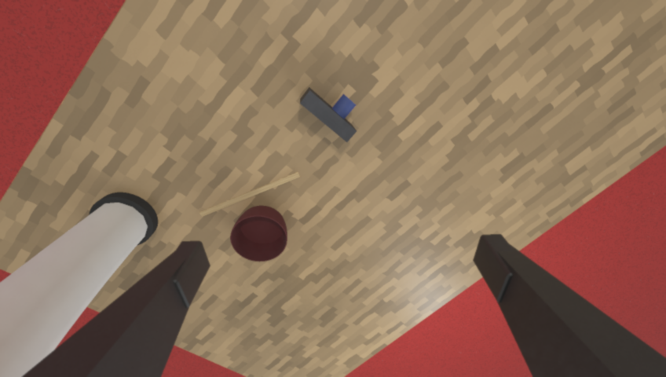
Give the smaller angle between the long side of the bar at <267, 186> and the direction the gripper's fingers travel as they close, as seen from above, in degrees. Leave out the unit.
20
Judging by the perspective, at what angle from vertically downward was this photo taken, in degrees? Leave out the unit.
26
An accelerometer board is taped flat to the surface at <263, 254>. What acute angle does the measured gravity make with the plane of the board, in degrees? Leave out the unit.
5
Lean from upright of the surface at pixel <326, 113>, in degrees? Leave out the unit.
90
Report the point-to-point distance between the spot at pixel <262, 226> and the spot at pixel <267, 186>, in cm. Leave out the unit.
7.7
